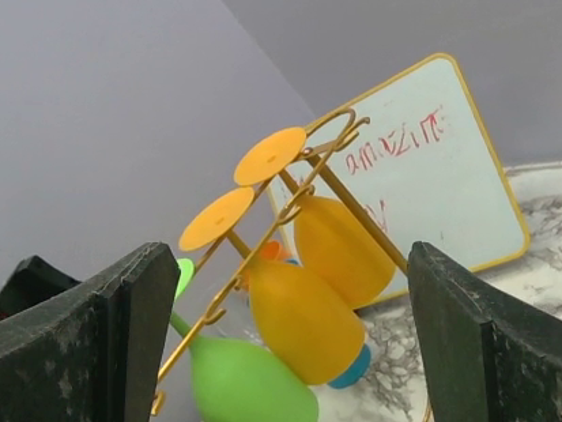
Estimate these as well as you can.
Relative to the point at [557, 149], the point at [267, 67] is further back by 0.25 metres.
The distance separating the point at [267, 67] and the point at [193, 119] is roughly 0.19 metres.
The estimated depth of the point at [561, 375] from the camera is 0.06 metres.
The camera sees the point at [429, 172] at a depth of 0.69 metres.
Seen from the camera, the point at [78, 97] lies at a depth of 0.83 metres.
The camera sees the point at [455, 419] at a depth of 0.10 metres.
The distance of the point at [78, 97] from the point at [429, 172] is about 0.54 metres.
